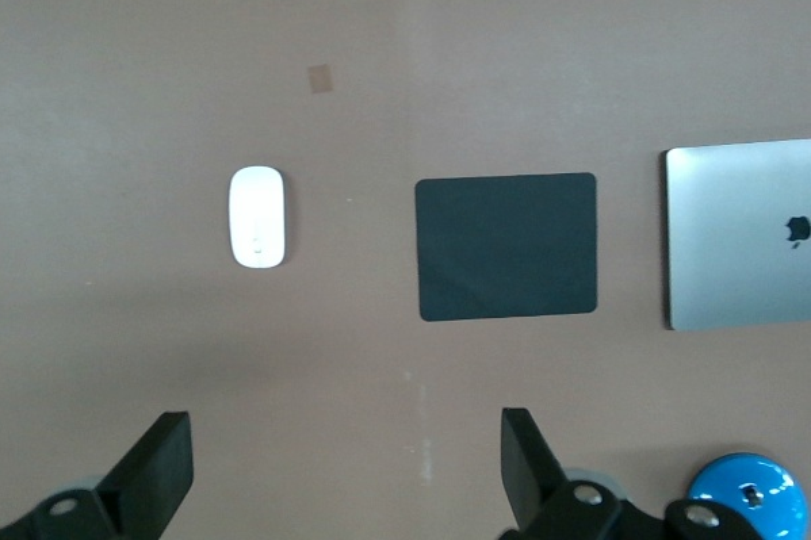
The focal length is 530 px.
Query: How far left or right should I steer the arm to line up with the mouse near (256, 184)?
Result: 12.9 cm left.
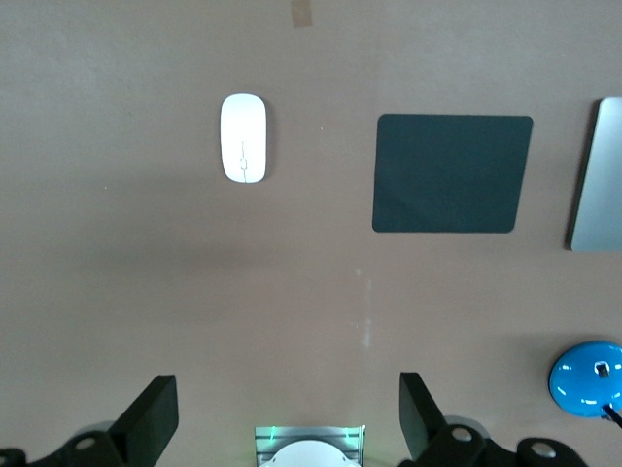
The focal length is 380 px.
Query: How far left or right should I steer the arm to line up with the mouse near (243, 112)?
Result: 8.1 cm left.
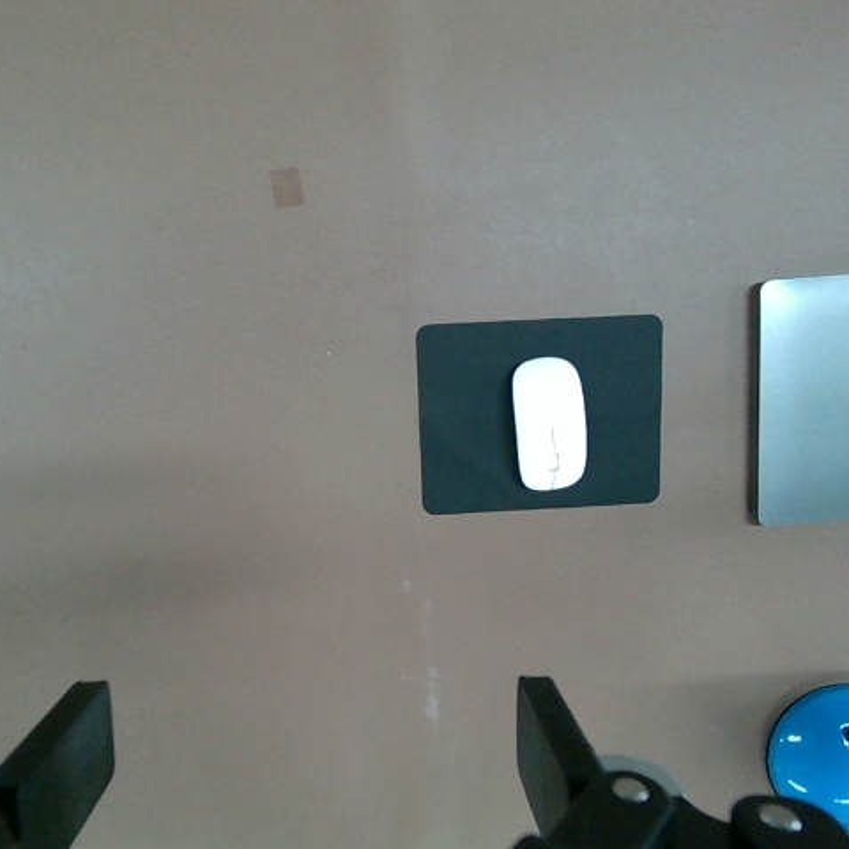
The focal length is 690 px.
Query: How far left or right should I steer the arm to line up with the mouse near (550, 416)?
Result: 16.8 cm right.
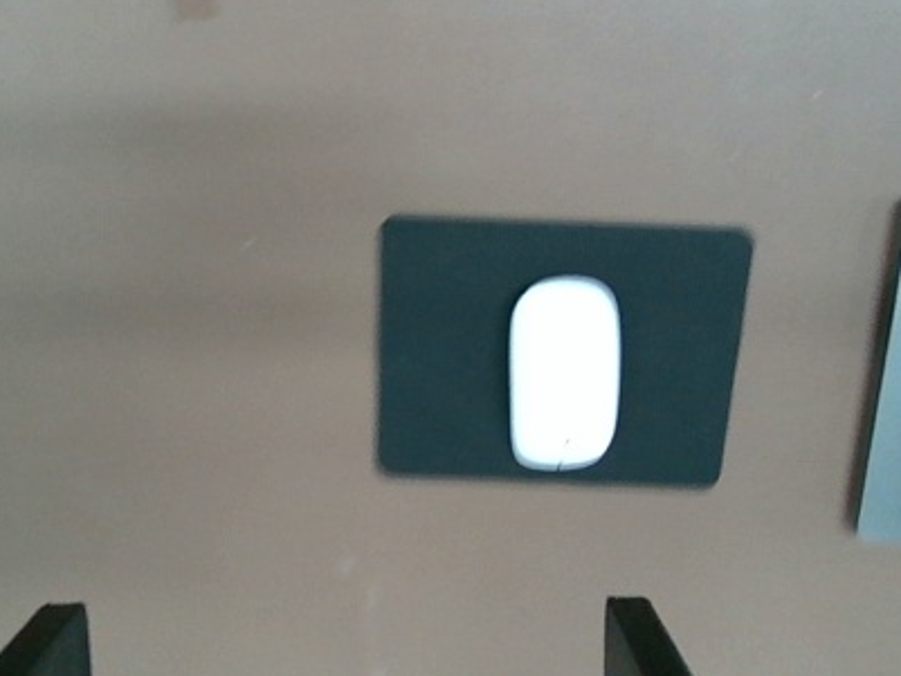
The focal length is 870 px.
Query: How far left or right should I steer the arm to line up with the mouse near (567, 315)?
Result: 10.0 cm right.
